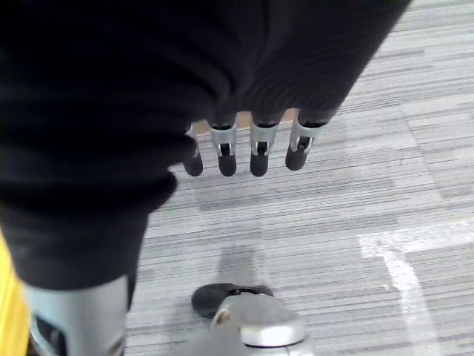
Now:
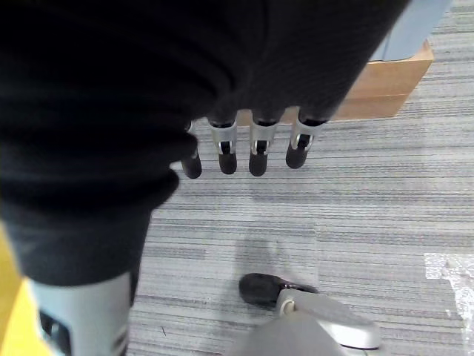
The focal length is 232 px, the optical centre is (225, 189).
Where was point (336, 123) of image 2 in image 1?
hidden
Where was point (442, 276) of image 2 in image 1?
[376, 253]
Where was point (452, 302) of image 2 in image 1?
[388, 276]
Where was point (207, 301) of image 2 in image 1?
[159, 324]
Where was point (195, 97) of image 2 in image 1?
on the gripper
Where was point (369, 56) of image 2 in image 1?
on the gripper
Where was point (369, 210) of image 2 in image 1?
[307, 203]
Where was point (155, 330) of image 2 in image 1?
out of view
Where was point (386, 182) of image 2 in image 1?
[318, 175]
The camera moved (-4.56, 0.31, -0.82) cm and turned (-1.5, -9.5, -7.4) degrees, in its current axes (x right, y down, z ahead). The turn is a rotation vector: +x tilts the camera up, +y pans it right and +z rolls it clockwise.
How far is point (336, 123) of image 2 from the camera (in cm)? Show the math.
In image 1: hidden, so can't triangulate
Depth ≈ 60.8 cm
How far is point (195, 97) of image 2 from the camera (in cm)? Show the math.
In image 1: it moves with the camera, so can't triangulate
Depth ≈ 6.2 cm
